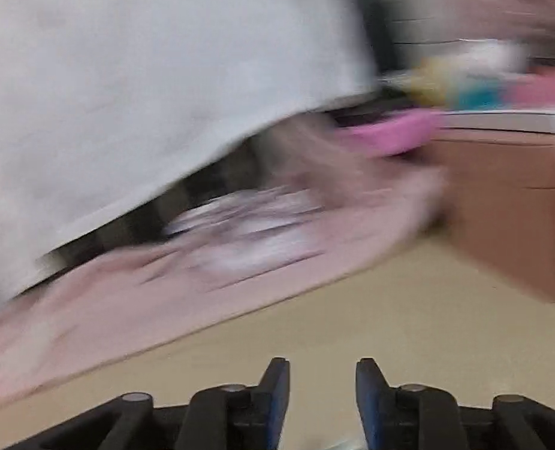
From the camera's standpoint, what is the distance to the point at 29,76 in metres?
0.673

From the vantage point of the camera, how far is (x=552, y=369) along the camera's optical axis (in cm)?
22.3

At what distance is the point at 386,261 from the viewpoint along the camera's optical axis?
480 mm

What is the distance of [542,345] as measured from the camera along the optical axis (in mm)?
247

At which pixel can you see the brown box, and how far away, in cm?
[505,203], 32.8 cm

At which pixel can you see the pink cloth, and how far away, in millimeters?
[181, 275], 660 millimeters

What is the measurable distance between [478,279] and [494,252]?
0.094 feet

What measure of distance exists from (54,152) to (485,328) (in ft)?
2.322

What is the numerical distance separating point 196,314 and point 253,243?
4.85 inches

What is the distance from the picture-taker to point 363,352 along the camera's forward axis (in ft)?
1.078

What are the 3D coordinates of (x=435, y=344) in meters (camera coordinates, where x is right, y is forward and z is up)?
(0.114, 0.302, -0.086)

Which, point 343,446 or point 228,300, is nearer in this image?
point 343,446

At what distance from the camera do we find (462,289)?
0.360 metres

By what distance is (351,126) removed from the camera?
631mm

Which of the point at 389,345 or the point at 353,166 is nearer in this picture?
the point at 389,345

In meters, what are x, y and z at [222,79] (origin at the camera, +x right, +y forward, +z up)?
(-0.088, 0.669, 0.227)

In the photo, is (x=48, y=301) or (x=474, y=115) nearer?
(x=474, y=115)

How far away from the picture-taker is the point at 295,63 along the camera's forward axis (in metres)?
0.684

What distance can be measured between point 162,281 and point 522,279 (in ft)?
1.662

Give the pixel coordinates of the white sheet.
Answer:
(115,54)
